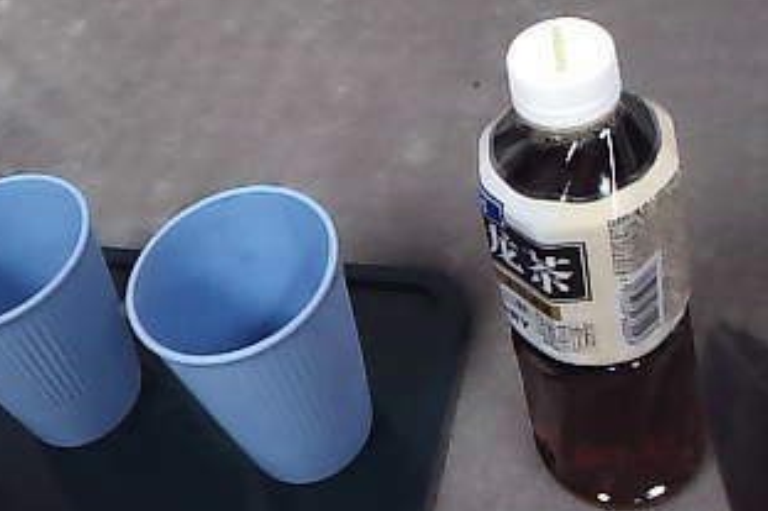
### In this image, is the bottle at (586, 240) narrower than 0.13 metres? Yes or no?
yes

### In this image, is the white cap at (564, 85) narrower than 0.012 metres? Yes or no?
no

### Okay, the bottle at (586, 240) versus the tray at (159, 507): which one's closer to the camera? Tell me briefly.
That would be the bottle.

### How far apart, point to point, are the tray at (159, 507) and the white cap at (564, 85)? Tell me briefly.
It's about 0.276 metres.

